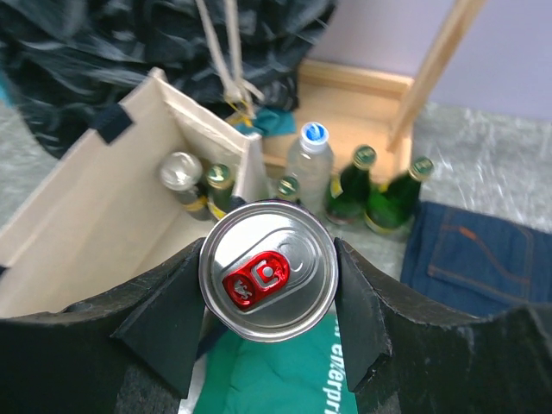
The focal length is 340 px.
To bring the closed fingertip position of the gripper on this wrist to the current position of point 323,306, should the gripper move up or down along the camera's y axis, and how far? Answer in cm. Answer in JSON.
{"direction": "down", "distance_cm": 1.9}

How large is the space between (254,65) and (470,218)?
0.421m

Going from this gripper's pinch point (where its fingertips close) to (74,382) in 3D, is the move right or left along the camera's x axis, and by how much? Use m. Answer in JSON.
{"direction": "left", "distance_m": 0.031}

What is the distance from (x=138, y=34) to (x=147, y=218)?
0.251 meters

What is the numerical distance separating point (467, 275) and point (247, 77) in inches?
17.86

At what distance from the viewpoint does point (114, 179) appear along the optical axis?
1.300ft

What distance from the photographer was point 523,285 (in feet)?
1.683

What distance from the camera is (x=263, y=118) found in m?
0.608

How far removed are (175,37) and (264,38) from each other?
11.9 centimetres

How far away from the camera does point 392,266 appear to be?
0.552 metres

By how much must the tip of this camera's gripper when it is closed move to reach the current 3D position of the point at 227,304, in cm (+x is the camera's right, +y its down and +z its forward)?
(-1.5, 1.9, -2.2)

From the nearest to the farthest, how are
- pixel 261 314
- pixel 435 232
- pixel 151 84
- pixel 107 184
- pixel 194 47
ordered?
pixel 261 314 < pixel 151 84 < pixel 107 184 < pixel 194 47 < pixel 435 232

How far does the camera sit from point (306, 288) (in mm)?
125

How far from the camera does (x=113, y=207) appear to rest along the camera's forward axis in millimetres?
419

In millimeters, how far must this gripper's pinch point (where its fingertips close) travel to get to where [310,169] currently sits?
297

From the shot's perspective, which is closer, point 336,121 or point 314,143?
point 314,143

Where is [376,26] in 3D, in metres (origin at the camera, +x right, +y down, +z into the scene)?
(0.157, -0.299, 0.563)

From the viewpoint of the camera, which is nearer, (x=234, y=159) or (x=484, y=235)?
(x=234, y=159)

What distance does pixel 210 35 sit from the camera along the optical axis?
1.249 feet

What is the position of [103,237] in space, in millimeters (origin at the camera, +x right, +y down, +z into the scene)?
(-228, 41, 427)

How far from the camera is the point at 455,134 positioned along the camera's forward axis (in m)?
0.651

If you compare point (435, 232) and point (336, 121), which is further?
point (336, 121)

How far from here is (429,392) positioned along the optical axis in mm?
56

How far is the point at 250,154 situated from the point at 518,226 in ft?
1.573

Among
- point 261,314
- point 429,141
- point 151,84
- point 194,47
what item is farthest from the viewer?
point 429,141

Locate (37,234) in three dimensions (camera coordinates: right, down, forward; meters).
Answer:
(-0.236, 0.028, 0.323)

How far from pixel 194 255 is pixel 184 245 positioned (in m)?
0.455
